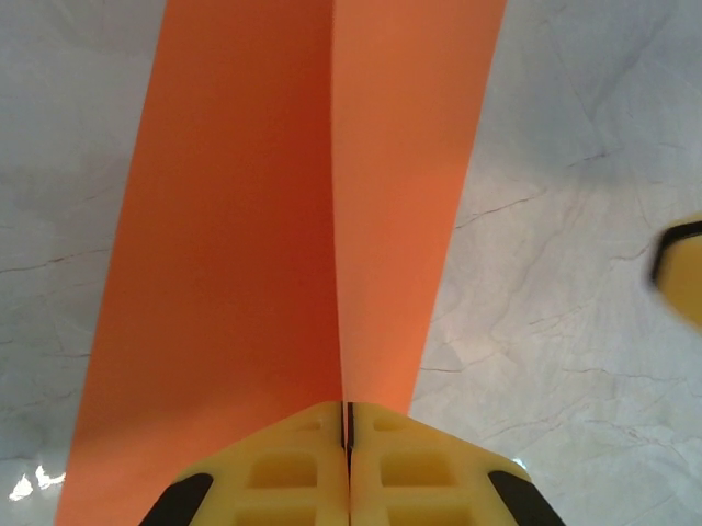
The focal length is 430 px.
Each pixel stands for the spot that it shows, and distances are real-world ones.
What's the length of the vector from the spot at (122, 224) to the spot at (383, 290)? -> Just about 7.4 centimeters.
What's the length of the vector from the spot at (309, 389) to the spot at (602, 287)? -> Just about 13.8 centimeters.
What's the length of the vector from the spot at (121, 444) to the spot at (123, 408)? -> Just about 0.9 centimeters.
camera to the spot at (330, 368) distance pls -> Estimated at 12.8 centimeters.
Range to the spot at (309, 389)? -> 12.5 centimeters.
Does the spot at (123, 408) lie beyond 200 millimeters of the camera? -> No
